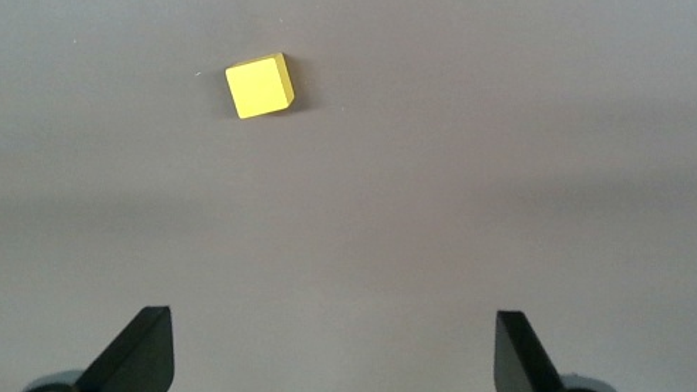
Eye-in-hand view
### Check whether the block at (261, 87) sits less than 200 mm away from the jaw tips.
no

